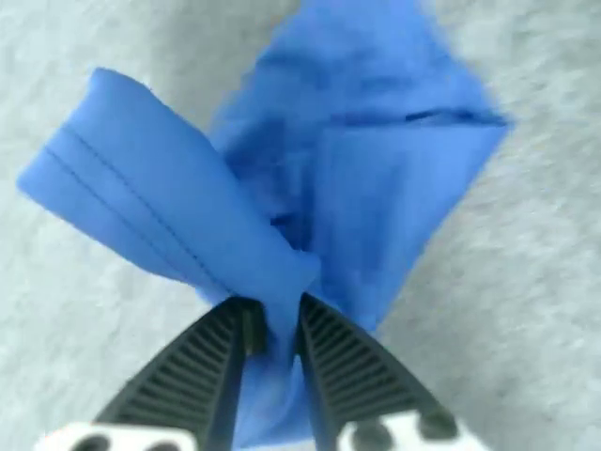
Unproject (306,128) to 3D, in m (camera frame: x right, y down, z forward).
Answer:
(0.004, -0.047, 0.204)

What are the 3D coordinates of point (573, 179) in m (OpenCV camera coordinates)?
(0.135, -0.023, 0.210)

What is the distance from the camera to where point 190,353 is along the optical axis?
0.099 meters

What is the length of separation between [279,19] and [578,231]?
18.6 cm

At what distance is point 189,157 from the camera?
0.383 ft

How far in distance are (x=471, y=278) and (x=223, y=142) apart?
14.6 cm

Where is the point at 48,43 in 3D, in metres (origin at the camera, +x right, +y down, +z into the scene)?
(-0.143, -0.104, 0.242)

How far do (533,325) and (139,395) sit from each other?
20.8 cm

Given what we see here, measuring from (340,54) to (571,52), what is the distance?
111 mm

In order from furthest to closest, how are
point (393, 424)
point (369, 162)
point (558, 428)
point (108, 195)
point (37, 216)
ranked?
1. point (37, 216)
2. point (558, 428)
3. point (369, 162)
4. point (108, 195)
5. point (393, 424)

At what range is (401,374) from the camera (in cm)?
9.1

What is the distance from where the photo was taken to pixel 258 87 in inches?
8.06

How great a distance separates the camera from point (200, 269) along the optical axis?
12.4 centimetres

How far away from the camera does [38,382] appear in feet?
0.899

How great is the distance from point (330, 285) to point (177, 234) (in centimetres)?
10.8

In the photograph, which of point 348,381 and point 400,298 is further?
point 400,298

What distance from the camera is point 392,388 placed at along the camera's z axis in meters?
0.087

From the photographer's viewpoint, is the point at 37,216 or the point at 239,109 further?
the point at 37,216

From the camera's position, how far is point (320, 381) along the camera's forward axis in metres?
0.093

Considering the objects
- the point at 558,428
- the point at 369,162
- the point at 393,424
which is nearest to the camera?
the point at 393,424

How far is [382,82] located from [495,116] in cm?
5.6

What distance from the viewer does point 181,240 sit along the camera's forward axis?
119 millimetres

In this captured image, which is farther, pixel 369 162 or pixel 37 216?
pixel 37 216
